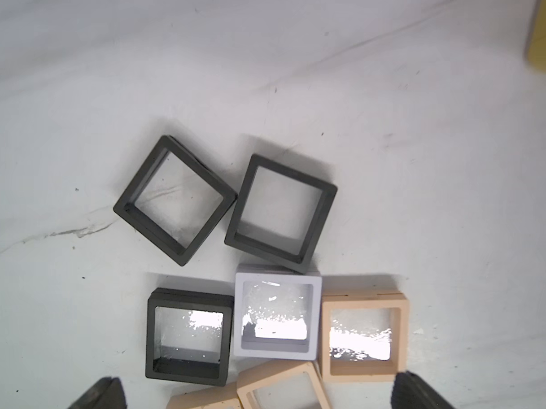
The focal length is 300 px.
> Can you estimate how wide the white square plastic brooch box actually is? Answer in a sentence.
My estimate is 7.2 cm.
